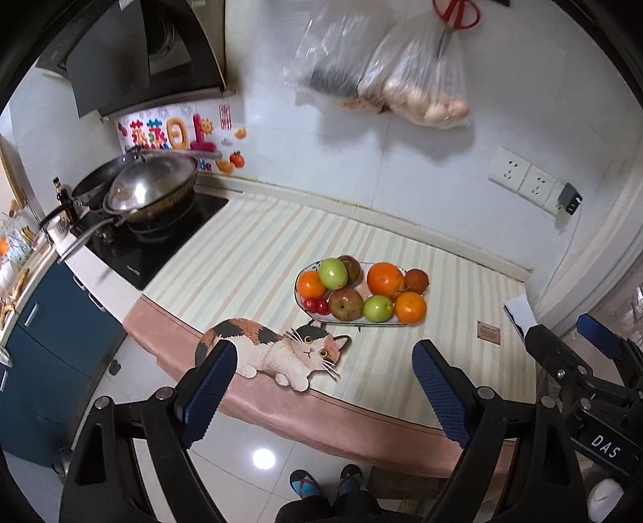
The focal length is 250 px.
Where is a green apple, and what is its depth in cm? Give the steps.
Position in the image: (331, 271)
Edge pixels: (327, 259), (339, 288)
Apparent size = sqrt((339 - 327)^2 + (288 - 259)^2) = 31 px
Physical size: about 5.9 cm
Depth = focal length * physical size / apparent size = 250 * 5.9 / 31 = 47.6 cm
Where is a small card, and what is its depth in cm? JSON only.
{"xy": [487, 333], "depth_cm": 48.2}
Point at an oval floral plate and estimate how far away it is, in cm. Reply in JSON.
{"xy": [322, 318], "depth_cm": 46.6}
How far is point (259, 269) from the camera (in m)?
0.56
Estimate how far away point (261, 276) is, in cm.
55.2
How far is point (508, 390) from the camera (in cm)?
38.7
